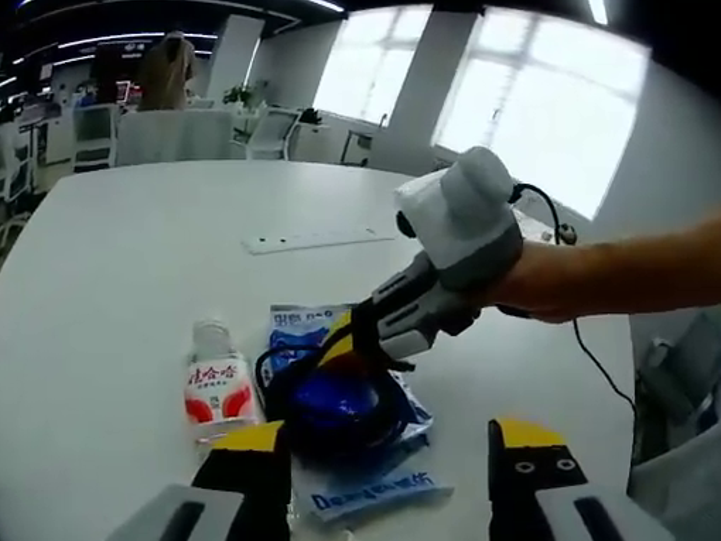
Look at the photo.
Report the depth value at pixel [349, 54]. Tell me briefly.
Estimated at 3491 mm.
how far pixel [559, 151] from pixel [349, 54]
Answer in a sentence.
My estimate is 3207 mm.
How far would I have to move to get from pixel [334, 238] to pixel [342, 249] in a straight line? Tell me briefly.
Straight line: 40 mm.
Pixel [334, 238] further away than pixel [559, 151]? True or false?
false
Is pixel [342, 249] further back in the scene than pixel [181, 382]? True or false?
true
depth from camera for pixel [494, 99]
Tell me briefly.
Approximately 2261 mm.
